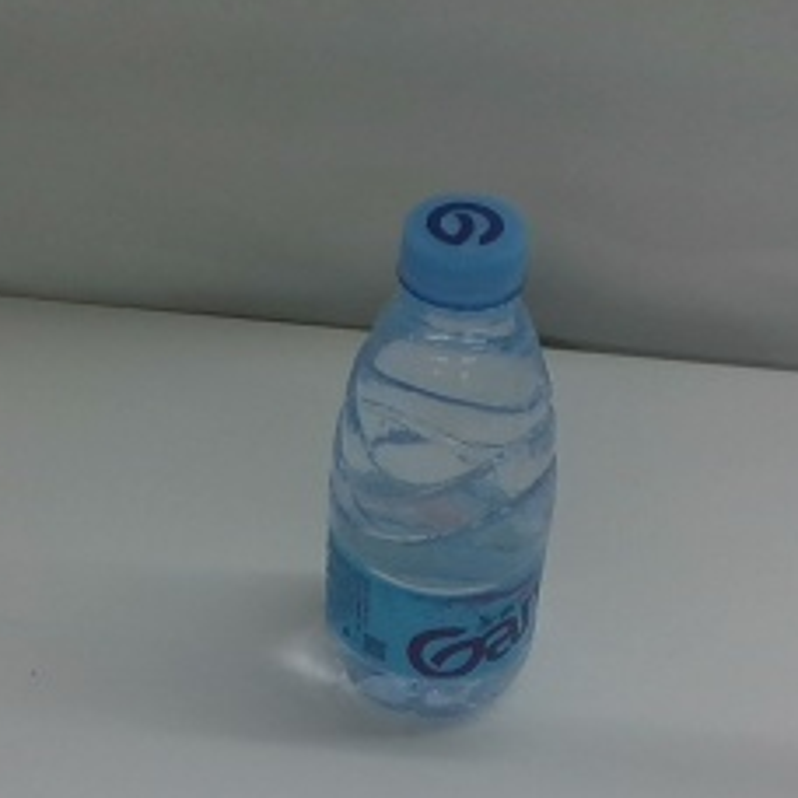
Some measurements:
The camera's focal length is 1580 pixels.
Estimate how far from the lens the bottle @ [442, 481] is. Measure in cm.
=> It's roughly 42.9 cm from the lens.
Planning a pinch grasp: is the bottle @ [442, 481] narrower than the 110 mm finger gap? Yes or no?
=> yes
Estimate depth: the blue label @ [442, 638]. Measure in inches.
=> Estimated at 18.1 in.
